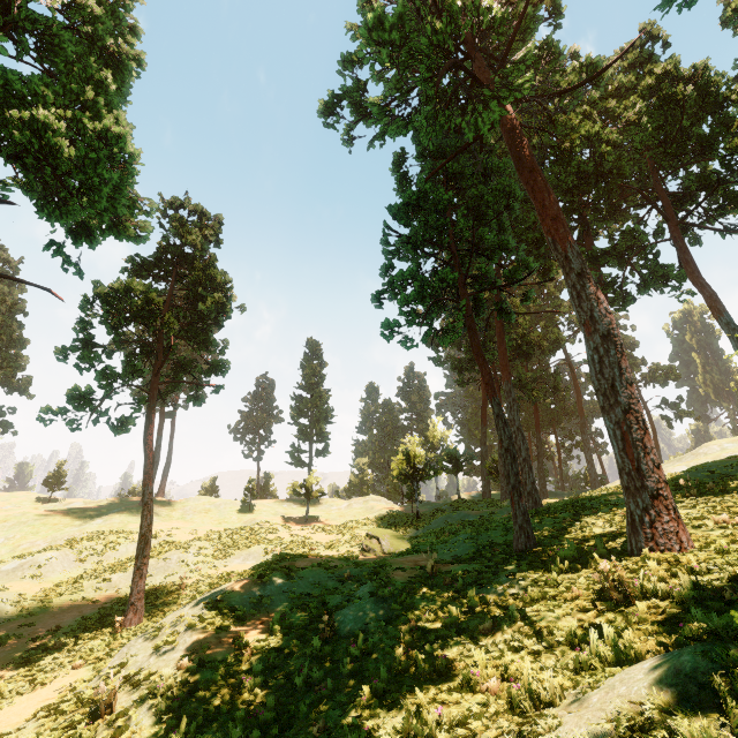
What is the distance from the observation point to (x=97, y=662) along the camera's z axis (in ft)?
44.8

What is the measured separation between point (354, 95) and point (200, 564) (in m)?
30.5

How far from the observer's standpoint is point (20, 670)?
44.4 ft

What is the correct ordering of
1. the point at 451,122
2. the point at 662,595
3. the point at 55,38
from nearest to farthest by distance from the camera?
the point at 662,595
the point at 55,38
the point at 451,122

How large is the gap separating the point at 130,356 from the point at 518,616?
23.6 m

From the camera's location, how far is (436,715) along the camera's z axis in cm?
552

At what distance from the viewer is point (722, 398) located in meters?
78.1

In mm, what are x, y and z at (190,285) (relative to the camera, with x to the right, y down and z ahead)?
(-10705, -5023, 22172)

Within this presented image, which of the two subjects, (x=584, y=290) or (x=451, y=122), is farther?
(x=451, y=122)

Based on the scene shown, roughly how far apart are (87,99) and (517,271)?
17.8 meters

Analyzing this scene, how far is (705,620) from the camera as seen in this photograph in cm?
474

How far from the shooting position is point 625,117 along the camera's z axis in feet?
76.7

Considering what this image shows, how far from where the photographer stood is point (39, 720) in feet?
30.7

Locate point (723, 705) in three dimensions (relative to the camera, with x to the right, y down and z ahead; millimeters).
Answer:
(3121, 2959, 3248)

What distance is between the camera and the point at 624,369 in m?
11.7

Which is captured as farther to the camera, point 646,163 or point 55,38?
point 646,163

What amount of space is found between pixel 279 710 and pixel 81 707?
19.7 ft

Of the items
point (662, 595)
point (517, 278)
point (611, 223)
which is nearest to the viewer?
point (662, 595)

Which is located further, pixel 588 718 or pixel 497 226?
pixel 497 226

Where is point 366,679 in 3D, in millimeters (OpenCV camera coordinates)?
(-63, 6784, 8055)

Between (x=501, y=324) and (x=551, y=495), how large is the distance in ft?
94.1

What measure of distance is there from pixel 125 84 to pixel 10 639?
81.0 ft

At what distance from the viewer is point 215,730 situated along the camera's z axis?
7.63 m
